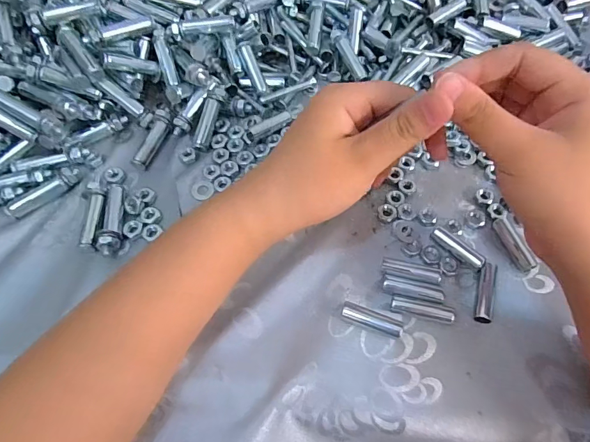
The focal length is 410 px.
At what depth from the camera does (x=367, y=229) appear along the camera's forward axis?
29.0 centimetres

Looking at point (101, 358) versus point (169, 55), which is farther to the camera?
point (169, 55)

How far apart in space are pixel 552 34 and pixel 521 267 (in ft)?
0.716

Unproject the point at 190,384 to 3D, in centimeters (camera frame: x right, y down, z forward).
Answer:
(-6.1, 9.8, 25.3)

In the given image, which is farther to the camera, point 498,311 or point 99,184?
point 99,184

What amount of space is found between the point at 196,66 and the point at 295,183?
17.8 cm

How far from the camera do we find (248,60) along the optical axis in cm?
34.3

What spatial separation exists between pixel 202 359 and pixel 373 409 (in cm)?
10.6

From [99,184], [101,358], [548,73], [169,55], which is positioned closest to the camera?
[548,73]

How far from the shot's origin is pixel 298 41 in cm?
35.8

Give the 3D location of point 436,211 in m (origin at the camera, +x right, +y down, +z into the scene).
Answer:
(0.103, -0.007, 0.291)

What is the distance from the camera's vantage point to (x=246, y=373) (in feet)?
0.820

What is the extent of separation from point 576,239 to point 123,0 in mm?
363

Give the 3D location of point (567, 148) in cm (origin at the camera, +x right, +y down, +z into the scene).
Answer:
(12.4, -3.3, 17.6)

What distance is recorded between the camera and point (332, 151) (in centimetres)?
20.9

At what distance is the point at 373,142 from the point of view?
0.205 meters

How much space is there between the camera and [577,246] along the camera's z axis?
0.589 feet

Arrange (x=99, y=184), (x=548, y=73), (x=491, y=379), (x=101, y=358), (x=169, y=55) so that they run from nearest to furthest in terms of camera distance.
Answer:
1. (x=548, y=73)
2. (x=101, y=358)
3. (x=491, y=379)
4. (x=99, y=184)
5. (x=169, y=55)

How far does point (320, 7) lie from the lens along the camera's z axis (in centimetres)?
35.7

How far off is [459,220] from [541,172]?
0.106 m

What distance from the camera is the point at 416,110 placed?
0.635 ft

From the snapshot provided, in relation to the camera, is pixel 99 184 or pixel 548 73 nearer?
pixel 548 73

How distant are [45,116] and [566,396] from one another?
0.392 m
